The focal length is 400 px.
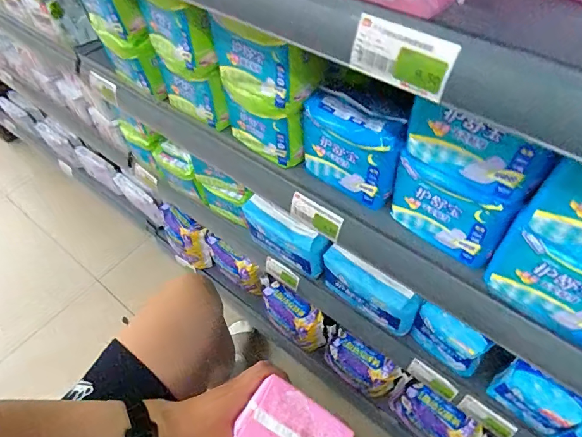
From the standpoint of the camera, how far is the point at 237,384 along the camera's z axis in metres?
0.48

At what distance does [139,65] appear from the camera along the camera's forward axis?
626mm

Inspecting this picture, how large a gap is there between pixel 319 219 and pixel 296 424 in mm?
254

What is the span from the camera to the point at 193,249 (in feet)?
3.26

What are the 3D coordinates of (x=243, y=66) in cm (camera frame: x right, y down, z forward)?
(-5.7, -18.0, 49.7)

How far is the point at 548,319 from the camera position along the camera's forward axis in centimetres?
39.9

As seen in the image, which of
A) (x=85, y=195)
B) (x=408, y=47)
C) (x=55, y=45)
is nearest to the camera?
(x=408, y=47)

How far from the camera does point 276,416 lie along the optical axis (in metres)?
0.45

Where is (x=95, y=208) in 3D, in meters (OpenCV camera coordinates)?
(-0.635, -0.029, 1.323)

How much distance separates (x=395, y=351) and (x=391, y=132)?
46.0 centimetres

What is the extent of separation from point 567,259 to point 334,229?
260mm

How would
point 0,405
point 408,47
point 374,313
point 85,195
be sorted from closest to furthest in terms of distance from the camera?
point 408,47 < point 0,405 < point 374,313 < point 85,195

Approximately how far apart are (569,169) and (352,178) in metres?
0.23

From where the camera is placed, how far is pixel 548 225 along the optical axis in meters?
0.34

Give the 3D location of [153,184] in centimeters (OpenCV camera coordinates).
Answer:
(-32.1, -7.7, 95.4)

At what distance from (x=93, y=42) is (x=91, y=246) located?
786 mm

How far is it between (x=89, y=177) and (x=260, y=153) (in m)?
0.90

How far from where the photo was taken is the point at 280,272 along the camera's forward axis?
0.78 metres

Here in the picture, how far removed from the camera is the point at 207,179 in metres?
0.77

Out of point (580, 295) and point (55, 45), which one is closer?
point (580, 295)

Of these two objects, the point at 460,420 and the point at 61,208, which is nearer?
the point at 460,420

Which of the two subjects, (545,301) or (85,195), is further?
(85,195)

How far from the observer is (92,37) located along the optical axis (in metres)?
0.78
